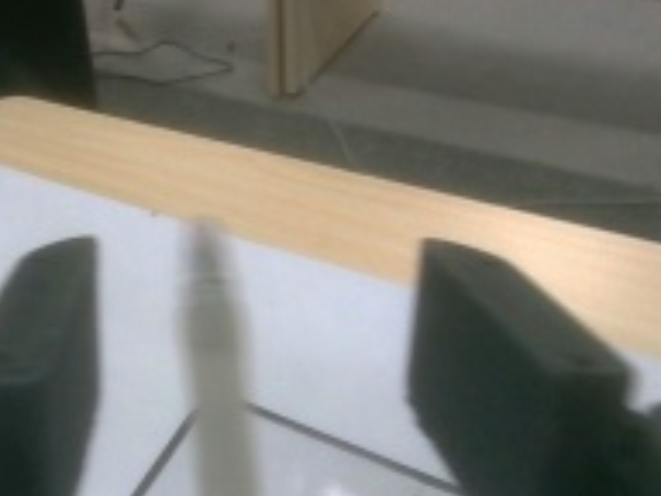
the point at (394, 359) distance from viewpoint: 29.3 cm.
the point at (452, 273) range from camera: 9.1 cm.
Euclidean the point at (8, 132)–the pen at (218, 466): 38.1 cm.
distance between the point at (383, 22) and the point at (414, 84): 34.7 cm.
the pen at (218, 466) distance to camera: 13.9 cm.
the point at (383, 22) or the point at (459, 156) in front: The point at (459, 156).
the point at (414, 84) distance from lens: 190.5 cm.
